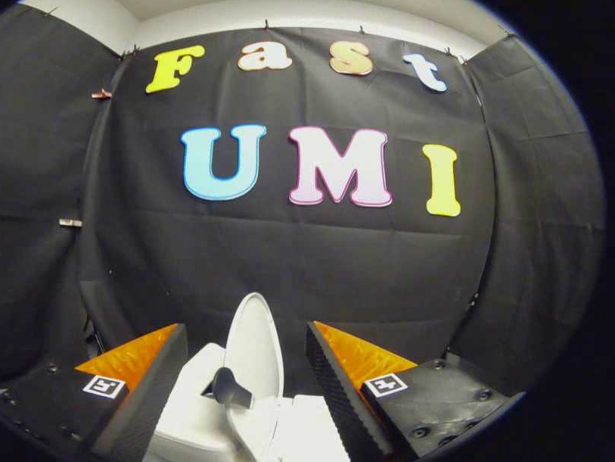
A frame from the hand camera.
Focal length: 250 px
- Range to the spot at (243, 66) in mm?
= 839
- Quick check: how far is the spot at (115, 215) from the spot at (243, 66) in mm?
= 941
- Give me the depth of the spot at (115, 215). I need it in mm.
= 794
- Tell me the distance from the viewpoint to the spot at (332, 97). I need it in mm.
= 838
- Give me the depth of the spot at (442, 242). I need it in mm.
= 818
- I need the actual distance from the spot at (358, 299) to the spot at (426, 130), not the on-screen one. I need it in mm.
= 775
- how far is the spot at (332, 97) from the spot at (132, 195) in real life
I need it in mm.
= 921
